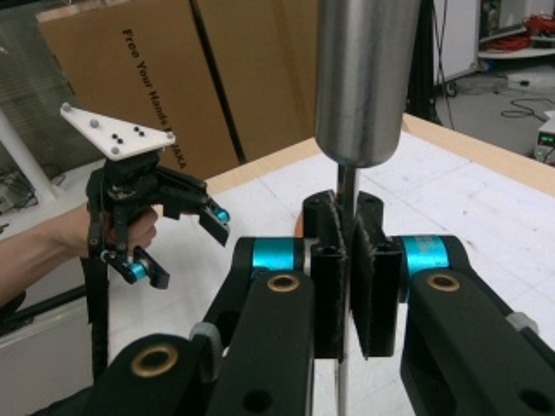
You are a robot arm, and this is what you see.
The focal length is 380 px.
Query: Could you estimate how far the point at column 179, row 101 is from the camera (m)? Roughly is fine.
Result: Its depth is about 1.95 meters.
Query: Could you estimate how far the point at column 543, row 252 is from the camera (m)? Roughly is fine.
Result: Its depth is about 0.35 meters.
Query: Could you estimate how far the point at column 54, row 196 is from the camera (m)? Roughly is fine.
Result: Its depth is about 2.27 meters.
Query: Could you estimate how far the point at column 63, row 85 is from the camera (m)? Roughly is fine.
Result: Its depth is about 2.44 meters.
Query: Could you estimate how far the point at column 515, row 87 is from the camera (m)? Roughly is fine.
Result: Its depth is about 2.32 meters.
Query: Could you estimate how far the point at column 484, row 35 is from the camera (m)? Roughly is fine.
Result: Its depth is about 2.61 meters.
